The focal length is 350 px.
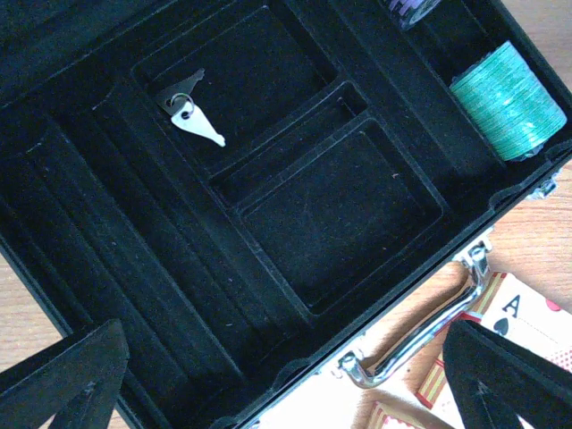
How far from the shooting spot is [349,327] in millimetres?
168

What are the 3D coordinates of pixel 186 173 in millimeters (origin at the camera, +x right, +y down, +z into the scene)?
(-52, -23, 188)

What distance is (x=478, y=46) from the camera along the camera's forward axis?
210mm

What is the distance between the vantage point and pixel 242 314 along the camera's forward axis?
0.19 metres

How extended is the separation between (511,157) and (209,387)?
213 millimetres

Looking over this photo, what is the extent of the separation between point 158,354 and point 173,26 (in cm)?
17.6

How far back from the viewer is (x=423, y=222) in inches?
7.93

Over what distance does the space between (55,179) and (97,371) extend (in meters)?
0.15

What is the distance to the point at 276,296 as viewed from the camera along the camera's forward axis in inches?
7.31

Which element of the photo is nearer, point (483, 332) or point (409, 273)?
point (483, 332)

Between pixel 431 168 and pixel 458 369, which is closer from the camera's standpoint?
pixel 458 369

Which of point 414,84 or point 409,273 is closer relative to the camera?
point 409,273

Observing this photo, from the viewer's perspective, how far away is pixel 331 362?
0.17 m

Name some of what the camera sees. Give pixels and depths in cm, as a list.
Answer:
- tray (340, 210): 20.6 cm
- silver handle (429, 333): 20.2 cm
- ace (527, 320): 19.7 cm
- white tag (189, 115): 20.3 cm

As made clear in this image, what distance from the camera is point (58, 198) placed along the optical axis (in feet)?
0.63

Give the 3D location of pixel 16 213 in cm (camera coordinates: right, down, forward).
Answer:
(-13.6, -0.2, 17.7)

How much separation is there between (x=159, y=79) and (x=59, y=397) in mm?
179

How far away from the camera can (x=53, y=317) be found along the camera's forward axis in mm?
161
